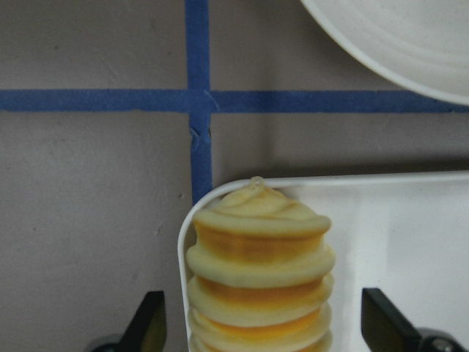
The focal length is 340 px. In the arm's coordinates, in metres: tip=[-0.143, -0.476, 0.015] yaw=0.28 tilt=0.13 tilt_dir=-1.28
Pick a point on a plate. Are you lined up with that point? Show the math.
Plate: pixel (412, 42)
Going straight down, the gripper lands at: (261, 298)
Error right in the picture ≈ 0.063 m
Error up in the picture ≈ 0.112 m
Picture right, in the arm's axes = (cos(yaw), sin(yaw)) = (cos(0.28), sin(0.28)) = (0.961, 0.276)
Picture up, in the arm's axes = (-sin(yaw), cos(yaw)) = (-0.276, 0.961)
Move = error right · picture right + error up · picture up = 0.063 · (0.961, 0.276) + 0.112 · (-0.276, 0.961) = (0.030, 0.125) m
Goal = tip + move = (-0.143, -0.476) + (0.030, 0.125) = (-0.113, -0.351) m
Distance to move = √(0.030² + 0.125²) = 0.129 m
Lined up (within 0.02 m)? 0.129 ≥ 0.02, so no
